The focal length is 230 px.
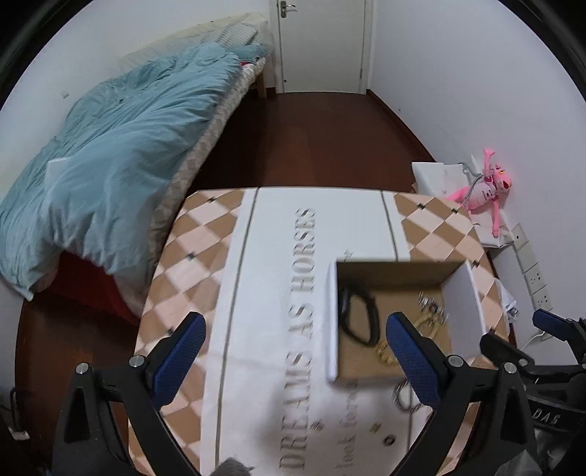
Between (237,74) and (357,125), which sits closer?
(237,74)

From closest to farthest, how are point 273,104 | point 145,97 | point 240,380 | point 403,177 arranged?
point 240,380
point 145,97
point 403,177
point 273,104

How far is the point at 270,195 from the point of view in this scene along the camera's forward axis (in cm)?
38.4

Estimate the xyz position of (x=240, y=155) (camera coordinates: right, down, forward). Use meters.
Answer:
(-0.318, -0.549, 1.222)

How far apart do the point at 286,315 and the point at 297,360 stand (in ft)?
0.187

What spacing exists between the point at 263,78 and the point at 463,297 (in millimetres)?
2225

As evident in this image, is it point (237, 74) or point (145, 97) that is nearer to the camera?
point (145, 97)

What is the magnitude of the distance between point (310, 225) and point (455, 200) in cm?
71.2

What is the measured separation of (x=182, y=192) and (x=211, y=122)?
0.304 m

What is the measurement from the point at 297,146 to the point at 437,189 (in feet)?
2.773

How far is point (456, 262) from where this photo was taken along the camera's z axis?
0.732 feet

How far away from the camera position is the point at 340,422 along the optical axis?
0.631ft

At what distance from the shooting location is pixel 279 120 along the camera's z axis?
1.483m

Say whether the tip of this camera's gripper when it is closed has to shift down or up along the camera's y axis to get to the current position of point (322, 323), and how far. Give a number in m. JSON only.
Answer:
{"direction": "down", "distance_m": 0.056}

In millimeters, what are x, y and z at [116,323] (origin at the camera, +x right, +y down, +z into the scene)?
(-732, 305, 669)

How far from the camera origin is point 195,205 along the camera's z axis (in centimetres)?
37.9

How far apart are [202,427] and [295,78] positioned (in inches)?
96.83

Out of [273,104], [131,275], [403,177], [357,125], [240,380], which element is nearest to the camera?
[240,380]

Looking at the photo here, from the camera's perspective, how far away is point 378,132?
1375 mm

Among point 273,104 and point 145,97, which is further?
point 273,104

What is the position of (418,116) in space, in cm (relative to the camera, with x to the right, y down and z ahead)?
(81.1, -86.6, 112.1)

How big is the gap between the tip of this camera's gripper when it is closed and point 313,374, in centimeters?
14.6

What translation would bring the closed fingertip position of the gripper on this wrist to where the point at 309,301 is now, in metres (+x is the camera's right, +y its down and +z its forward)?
(0.019, 0.032, 0.147)

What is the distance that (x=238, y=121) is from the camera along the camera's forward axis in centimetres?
151.2

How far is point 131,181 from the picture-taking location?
0.288 metres

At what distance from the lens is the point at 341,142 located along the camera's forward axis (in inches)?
50.18

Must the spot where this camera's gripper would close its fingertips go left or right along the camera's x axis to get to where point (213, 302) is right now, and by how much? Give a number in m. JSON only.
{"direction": "left", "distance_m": 0.107}
